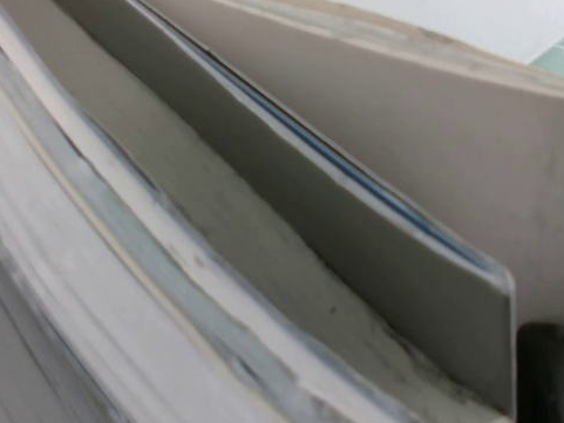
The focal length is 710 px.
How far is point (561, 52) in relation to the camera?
1.955 ft

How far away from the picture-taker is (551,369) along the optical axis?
0.320 feet

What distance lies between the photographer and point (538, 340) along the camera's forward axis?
4.14 inches

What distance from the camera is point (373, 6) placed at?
0.408m
